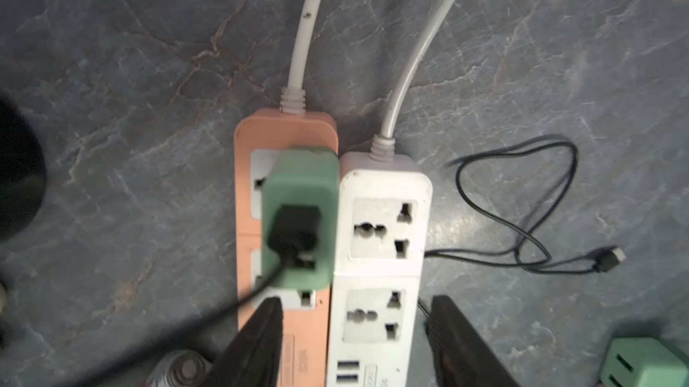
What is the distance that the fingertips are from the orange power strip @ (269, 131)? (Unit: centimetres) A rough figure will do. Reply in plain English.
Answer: Straight-line range from the fingertips to the orange power strip @ (269, 131): 8 centimetres.
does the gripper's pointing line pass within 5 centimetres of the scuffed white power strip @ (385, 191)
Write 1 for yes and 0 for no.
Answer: 1
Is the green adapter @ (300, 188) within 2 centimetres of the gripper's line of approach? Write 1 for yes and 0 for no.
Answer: 0
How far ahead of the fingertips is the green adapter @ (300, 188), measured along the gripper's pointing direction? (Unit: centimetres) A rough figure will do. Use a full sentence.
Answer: The axial distance from the jaws to the green adapter @ (300, 188) is 2 centimetres.
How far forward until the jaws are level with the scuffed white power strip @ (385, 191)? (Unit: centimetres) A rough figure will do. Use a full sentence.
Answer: The axial distance from the jaws to the scuffed white power strip @ (385, 191) is 5 centimetres.
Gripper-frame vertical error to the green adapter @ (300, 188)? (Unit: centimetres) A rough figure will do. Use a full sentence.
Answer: The up/down move of the end effector in its own frame that lines it up with the green adapter @ (300, 188) is 3 centimetres up.
